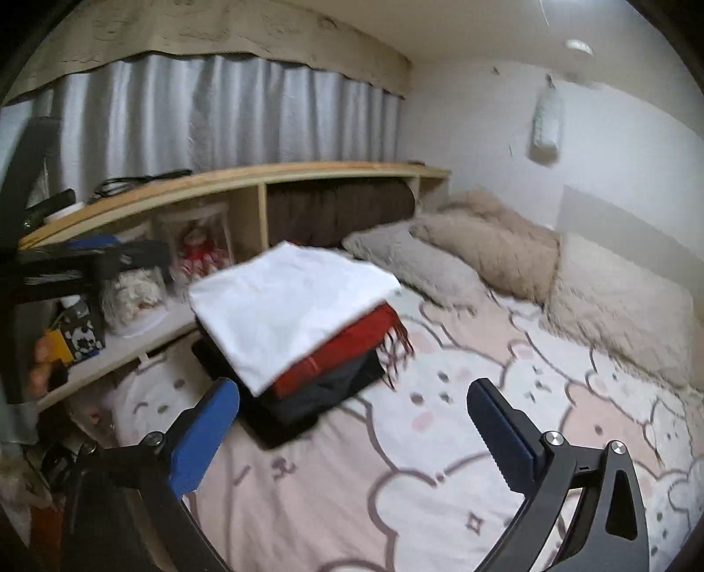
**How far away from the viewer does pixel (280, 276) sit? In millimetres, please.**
414 millimetres

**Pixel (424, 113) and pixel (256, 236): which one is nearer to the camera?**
Pixel (256, 236)

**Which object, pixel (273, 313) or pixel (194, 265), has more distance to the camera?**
Pixel (194, 265)

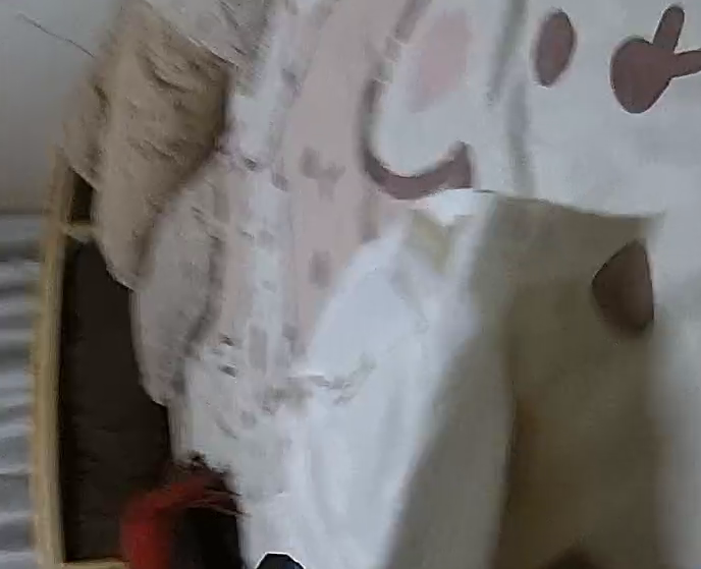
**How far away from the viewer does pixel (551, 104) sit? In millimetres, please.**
162 millimetres

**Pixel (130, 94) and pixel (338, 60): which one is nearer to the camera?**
Pixel (338, 60)

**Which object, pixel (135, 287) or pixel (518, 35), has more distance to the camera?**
Pixel (135, 287)

